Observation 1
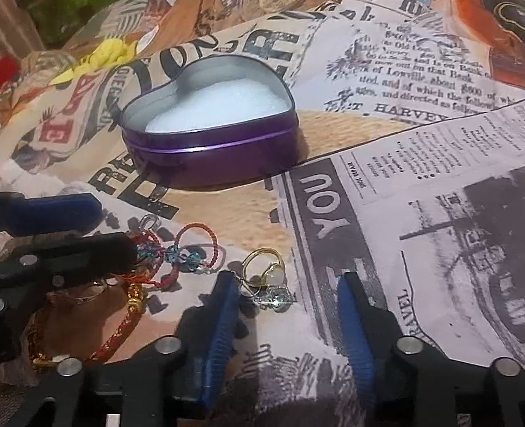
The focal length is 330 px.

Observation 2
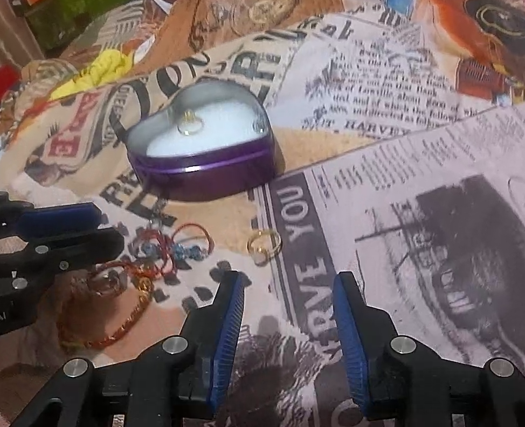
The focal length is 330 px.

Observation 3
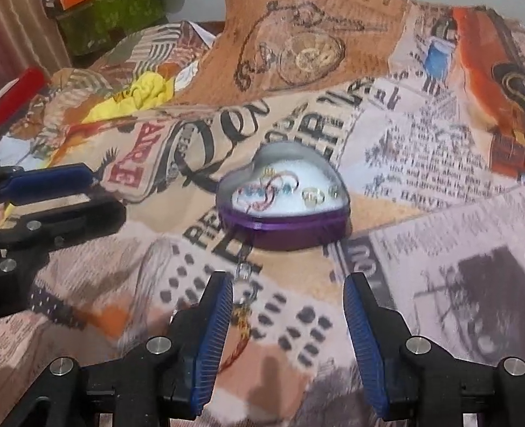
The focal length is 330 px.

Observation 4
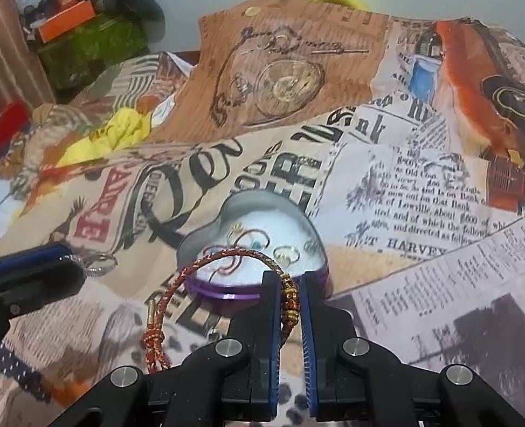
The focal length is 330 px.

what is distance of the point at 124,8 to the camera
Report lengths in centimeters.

Approximately 131.9 centimeters

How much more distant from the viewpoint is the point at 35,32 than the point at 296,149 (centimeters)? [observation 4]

Approximately 86.4 centimeters

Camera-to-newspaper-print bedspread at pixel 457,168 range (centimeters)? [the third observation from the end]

Approximately 18.5 centimeters

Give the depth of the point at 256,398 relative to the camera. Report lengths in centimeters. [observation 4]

Approximately 6.8 centimeters

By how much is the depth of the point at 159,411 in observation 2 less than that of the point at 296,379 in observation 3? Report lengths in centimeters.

11.8 centimeters

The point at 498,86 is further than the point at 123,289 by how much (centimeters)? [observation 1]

Approximately 4.8 centimeters

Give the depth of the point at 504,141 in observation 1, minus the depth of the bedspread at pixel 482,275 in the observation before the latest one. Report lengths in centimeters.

-4.5 centimeters

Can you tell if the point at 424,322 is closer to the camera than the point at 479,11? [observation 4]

Yes

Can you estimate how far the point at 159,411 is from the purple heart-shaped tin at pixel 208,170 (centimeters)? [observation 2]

Approximately 15.5 centimeters

